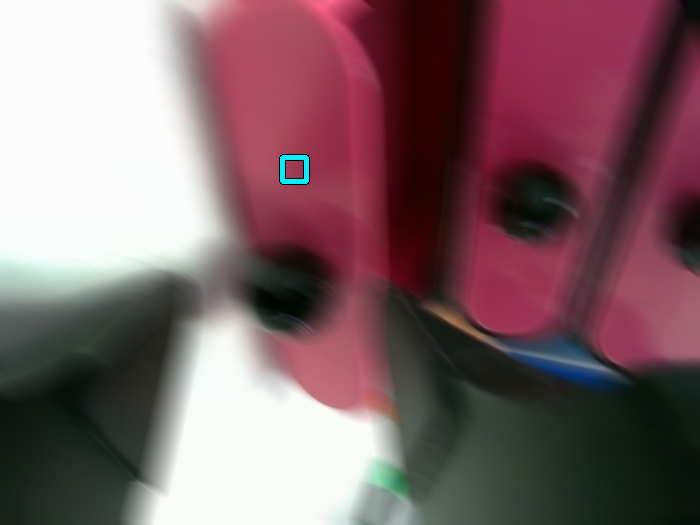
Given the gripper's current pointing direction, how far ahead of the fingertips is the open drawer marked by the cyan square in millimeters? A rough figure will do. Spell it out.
twenty-five millimetres
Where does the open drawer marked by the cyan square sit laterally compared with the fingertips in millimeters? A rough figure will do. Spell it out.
right five millimetres
